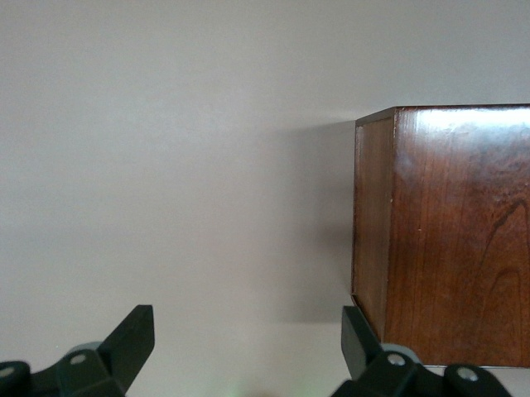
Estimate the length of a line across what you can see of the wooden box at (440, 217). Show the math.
Physical span ≈ 33.8 cm
Edge pixels: (440, 107), (440, 364)
Span in the image = 364 - 107 = 257 px
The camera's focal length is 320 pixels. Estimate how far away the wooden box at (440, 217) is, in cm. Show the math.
Distance = focal length × physical span / span in the image = 320 × 33.8 / 257 = 42.1 cm
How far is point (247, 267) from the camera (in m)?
0.645
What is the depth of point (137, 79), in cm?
59.4
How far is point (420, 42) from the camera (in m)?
0.562
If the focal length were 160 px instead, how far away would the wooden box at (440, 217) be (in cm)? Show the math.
Distance = focal length × physical span / span in the image = 160 × 33.8 / 257 = 21.0 cm
